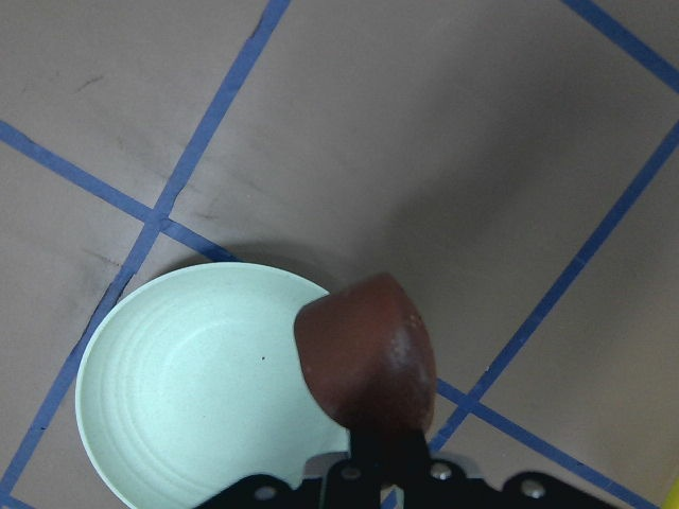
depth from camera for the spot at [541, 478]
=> 10.7 centimeters
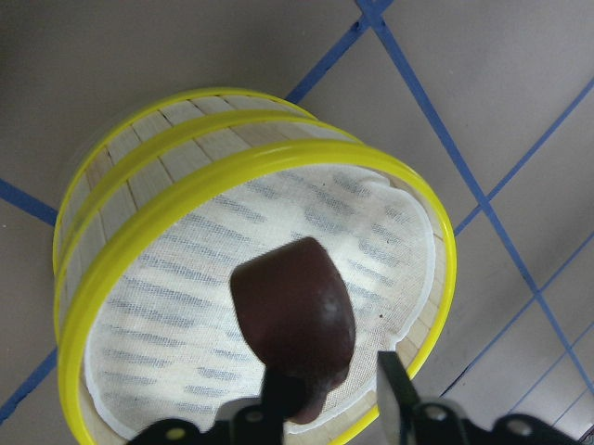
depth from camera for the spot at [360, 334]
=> 30.2 centimeters
